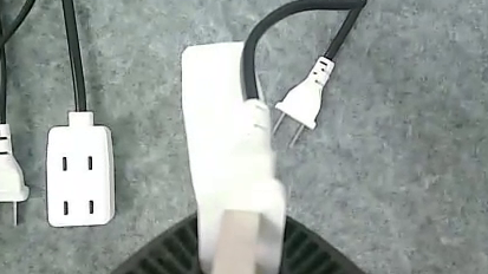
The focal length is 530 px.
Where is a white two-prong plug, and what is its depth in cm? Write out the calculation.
Location: (301, 104)
Opposite edges: (293, 88), (318, 111)
Span in the image = sqrt((318 - 293)^2 + (111 - 88)^2) = 34 px
Actual span: about 1.9 cm
Distance from the camera = focal length * actual span / span in the image = 530 * 1.9 / 34 = 29.6 cm
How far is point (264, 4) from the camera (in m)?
0.303
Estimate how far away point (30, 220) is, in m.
0.275
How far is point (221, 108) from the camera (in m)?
0.137
